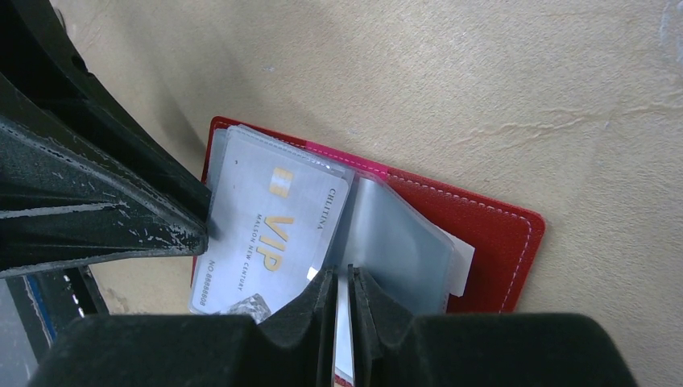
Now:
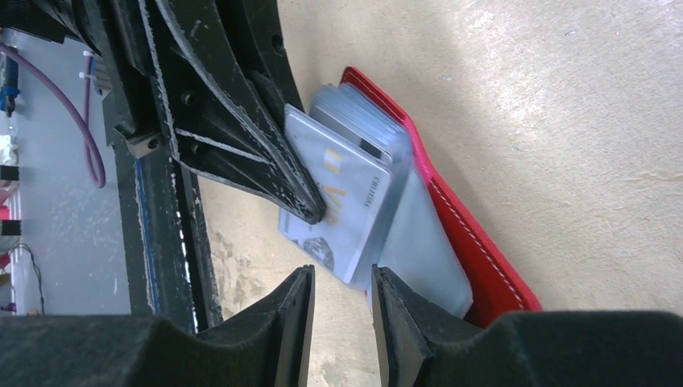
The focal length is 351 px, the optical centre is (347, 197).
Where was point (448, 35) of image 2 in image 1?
[259, 20]
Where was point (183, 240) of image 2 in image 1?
[79, 305]
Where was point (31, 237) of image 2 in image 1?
out of view
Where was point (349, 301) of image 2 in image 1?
hidden
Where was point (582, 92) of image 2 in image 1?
[397, 54]
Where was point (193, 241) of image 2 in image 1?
[90, 303]
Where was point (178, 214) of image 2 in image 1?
[66, 277]
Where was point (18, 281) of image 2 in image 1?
out of view
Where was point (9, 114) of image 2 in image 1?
out of view
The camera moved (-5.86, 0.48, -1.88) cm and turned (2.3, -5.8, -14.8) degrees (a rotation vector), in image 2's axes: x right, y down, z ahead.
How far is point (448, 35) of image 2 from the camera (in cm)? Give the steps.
Match in image 1: (259, 20)
Lens distortion: small
With the camera's turn undone = (259, 20) rotated by (-2.3, 5.8, 14.8) degrees = (341, 28)
Disparity in x = 341 - 448 = -107 px
Pixels from centre = 341 - 347 = -6 px
Depth = (focal length · move right - pixels from centre · move ahead) / disparity = (351 · (-5.86) - (-6) · (-1.88)) / (-107) = (-2056.86 - 11.28) / (-107) = -2068.14 / (-107) = 19.3 cm
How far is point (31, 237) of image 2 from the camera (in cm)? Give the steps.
Match in image 1: out of view, so can't triangulate
Estimated depth ≈ 60.6 cm
